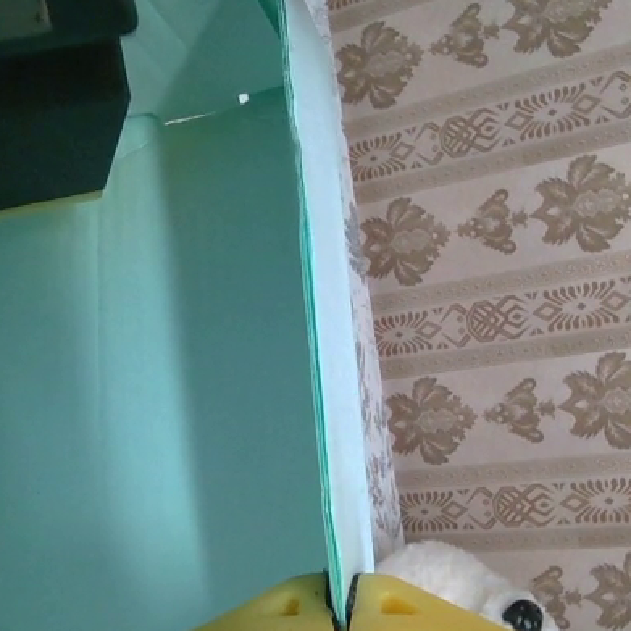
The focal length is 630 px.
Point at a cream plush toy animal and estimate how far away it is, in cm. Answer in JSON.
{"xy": [451, 573], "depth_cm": 34.4}
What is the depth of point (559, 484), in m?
0.464
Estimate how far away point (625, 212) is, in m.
0.439
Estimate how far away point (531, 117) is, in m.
0.458
